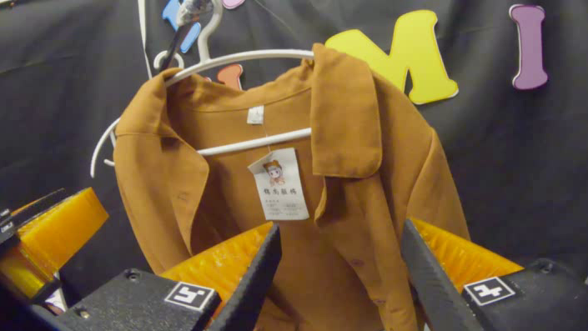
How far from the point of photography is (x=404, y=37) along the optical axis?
0.633 meters

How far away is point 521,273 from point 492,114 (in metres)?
0.802

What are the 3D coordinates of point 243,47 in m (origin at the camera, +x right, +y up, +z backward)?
(-0.182, 0.441, -0.809)

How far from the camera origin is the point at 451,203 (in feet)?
0.754

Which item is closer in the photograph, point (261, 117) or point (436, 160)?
point (436, 160)

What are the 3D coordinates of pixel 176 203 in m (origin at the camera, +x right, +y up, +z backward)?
(-0.130, -0.051, -0.273)

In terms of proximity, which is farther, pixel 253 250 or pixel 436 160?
pixel 436 160

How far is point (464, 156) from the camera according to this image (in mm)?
727

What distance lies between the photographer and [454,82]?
635 millimetres

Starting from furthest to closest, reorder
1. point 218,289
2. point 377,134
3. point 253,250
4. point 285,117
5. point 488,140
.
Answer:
point 488,140 > point 285,117 > point 377,134 > point 253,250 > point 218,289

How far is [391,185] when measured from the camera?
0.762 feet

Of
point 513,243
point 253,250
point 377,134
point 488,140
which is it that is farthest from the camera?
point 513,243

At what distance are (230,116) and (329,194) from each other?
135 millimetres

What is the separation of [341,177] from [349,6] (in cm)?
70.3

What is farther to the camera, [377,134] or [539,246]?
[539,246]

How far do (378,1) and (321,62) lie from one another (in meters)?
0.644

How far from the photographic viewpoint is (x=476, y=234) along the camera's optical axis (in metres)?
0.844

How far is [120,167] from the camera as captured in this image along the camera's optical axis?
0.294m

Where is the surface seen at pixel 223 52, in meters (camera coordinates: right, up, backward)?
(-0.266, 0.439, -0.844)

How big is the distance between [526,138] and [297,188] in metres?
0.836

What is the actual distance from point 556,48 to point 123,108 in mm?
1577

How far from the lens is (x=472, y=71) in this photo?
60.1 cm

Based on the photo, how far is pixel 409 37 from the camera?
2.058ft
